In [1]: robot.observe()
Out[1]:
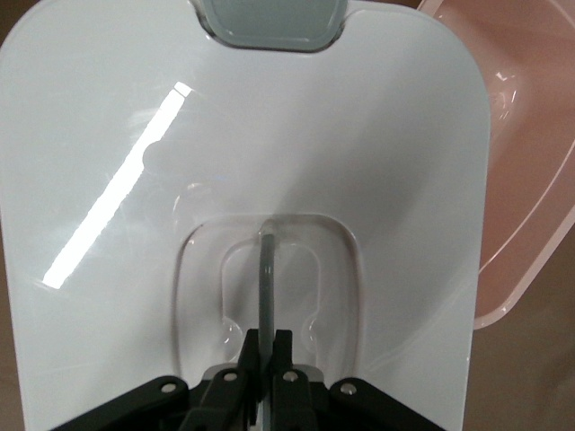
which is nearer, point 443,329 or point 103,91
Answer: point 103,91
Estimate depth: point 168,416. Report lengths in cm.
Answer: 10
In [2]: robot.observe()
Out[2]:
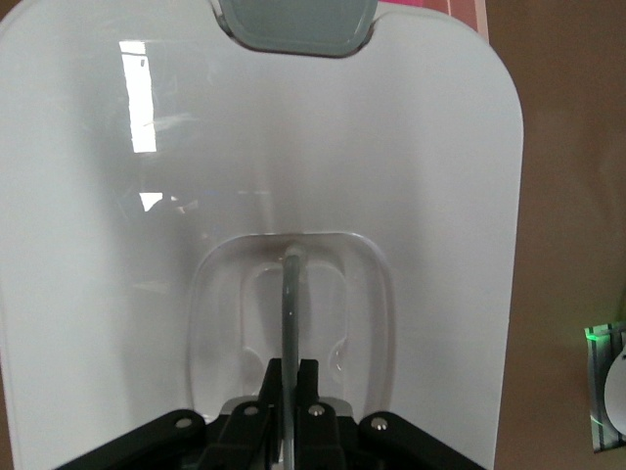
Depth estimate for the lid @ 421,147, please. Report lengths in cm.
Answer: 18
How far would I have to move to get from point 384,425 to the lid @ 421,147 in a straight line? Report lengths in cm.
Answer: 12
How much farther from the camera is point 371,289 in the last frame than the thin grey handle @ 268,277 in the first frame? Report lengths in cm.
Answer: 4
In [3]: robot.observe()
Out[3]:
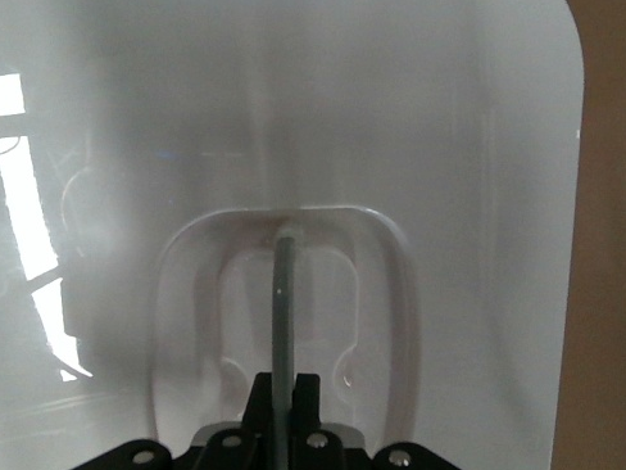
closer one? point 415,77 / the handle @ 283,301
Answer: handle @ 283,301
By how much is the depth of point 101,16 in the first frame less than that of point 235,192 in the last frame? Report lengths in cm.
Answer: 4
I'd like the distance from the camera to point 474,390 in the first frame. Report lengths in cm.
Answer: 52
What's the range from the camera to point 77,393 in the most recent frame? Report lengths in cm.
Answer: 18
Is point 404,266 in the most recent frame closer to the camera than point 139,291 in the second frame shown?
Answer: Nope
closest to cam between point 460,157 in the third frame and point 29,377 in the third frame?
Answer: point 29,377 in the third frame
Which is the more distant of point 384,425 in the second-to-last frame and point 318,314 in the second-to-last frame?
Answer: point 318,314 in the second-to-last frame
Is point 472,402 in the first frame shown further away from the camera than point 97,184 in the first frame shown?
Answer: Yep
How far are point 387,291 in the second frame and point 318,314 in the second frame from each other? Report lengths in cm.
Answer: 4
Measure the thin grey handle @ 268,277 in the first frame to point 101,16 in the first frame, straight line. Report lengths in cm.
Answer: 13
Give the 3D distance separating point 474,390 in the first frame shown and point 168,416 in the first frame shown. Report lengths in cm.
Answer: 56
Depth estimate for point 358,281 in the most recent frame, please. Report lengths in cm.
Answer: 20
